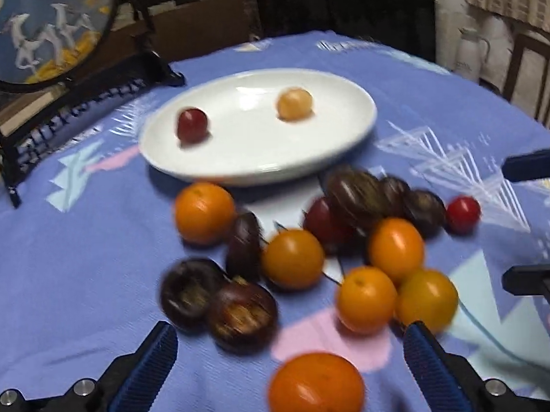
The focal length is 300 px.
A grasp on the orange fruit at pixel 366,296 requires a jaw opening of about 0.034 m.
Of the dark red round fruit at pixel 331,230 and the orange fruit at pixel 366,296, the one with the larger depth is the dark red round fruit.
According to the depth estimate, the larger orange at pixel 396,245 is 0.169 m from the camera.
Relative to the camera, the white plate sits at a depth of 0.296 m.
